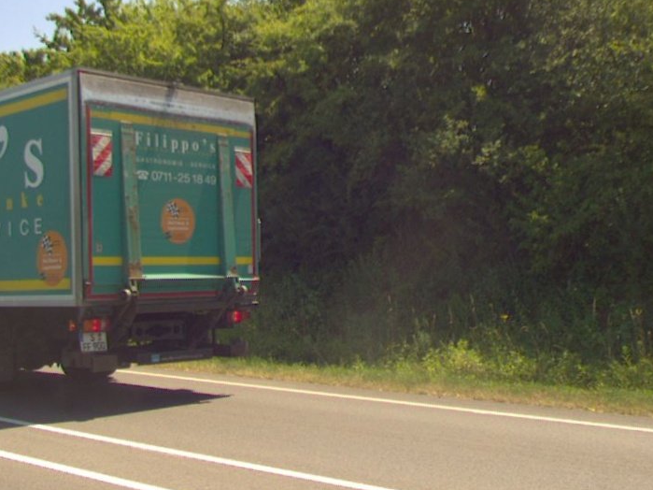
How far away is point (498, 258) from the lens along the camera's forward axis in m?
16.6

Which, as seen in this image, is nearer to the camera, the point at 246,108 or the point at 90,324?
the point at 246,108

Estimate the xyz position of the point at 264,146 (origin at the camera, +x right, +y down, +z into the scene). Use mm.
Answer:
(-664, -1015, 9917)

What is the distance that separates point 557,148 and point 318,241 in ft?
20.6

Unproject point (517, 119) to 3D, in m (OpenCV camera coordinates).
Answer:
(3.18, -2.06, 15.89)

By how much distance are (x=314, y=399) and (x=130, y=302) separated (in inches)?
116

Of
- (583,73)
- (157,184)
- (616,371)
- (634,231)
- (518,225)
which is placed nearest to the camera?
(157,184)

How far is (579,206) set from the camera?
1490 centimetres

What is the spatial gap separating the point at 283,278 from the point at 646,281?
22.4ft

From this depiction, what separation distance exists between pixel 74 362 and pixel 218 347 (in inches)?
85.6

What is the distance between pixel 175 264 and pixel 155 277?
48 centimetres

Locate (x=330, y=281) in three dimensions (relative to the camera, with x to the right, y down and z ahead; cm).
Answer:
(3, 41, 1059)

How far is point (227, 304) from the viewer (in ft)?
31.1

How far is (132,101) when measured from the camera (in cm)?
853

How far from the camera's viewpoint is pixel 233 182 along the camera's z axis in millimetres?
9534

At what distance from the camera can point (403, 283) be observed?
17136 millimetres

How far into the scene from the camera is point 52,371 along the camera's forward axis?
10.5 meters

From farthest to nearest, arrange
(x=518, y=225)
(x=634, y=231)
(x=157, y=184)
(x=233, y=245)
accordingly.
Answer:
(x=518, y=225) > (x=634, y=231) > (x=233, y=245) > (x=157, y=184)

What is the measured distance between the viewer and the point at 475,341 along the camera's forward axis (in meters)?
14.2

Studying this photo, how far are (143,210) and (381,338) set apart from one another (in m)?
7.40

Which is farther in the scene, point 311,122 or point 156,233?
point 311,122

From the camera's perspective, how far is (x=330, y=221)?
34.9 ft

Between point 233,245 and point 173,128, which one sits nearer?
point 173,128
